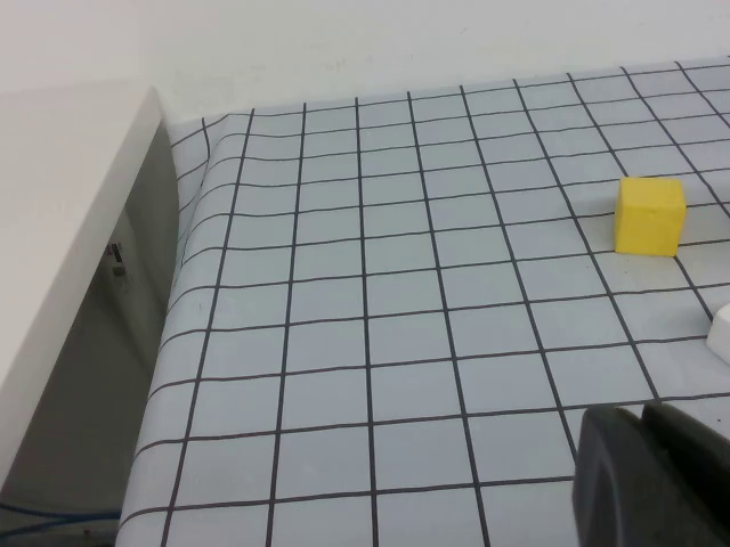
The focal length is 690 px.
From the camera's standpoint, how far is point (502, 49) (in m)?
0.697

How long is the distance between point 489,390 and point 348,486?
0.332 feet

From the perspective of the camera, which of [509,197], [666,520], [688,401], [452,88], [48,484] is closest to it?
[666,520]

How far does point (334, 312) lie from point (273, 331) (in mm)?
43

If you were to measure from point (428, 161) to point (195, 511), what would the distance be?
0.371 metres

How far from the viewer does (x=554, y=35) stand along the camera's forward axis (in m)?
0.690

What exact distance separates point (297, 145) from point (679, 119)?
351mm

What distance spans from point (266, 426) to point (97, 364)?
628 mm

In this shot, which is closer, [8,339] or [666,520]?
[666,520]

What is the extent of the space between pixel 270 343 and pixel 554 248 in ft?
0.706

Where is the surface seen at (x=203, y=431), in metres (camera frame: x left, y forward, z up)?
(0.095, 0.402, -0.086)

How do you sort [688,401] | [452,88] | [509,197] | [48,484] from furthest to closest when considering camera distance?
[48,484] → [452,88] → [509,197] → [688,401]

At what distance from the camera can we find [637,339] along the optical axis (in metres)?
0.428

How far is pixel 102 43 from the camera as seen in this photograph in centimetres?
68.5

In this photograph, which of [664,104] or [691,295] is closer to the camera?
[691,295]

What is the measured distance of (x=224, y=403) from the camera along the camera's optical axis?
0.416 metres

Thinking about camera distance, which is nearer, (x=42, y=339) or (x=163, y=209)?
(x=42, y=339)

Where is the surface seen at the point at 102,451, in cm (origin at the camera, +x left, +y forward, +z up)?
(41.3, 108.4, -26.4)

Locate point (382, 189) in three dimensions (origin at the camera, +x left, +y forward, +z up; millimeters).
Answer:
(-12, 588, 79)

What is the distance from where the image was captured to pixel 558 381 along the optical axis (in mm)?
408

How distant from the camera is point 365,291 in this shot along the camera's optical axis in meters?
0.486

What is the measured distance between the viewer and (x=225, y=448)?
39.1cm

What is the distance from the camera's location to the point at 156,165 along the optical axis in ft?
2.446
